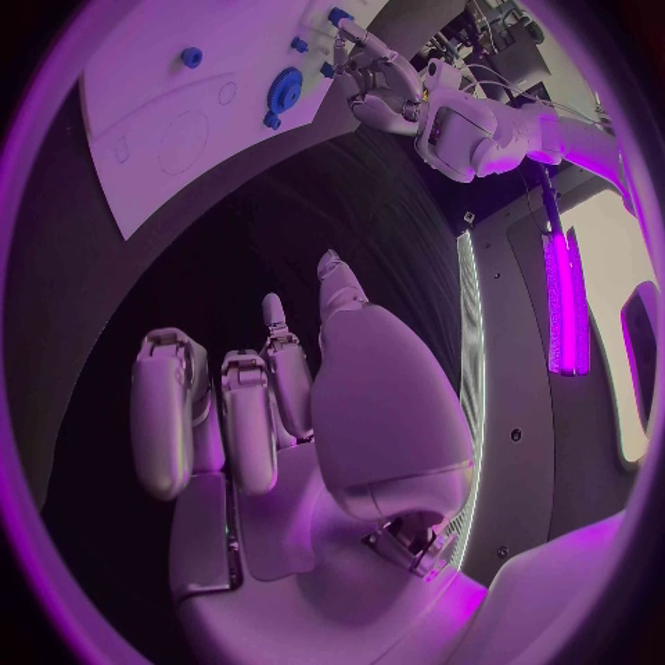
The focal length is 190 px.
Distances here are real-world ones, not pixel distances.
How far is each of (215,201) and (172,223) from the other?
0.302 ft

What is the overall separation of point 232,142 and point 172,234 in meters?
0.14

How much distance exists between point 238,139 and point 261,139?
2.25 inches

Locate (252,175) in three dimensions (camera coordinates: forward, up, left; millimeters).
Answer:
(316, 259, 152)

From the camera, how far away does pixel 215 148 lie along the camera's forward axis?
172 mm

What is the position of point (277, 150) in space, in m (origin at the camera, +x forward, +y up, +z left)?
(0.320, 0.311, 0.105)

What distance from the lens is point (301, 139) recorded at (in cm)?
36.1

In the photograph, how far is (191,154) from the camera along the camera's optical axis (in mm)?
144

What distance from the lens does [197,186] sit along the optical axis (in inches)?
7.74

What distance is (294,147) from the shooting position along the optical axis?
1.214 feet

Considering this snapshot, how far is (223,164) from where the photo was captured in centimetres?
21.2

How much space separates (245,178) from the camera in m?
0.30

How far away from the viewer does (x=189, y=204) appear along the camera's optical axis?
0.677 feet

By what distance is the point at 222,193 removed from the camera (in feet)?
0.87

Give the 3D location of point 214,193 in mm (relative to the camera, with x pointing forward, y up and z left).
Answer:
(245, 185, 187)
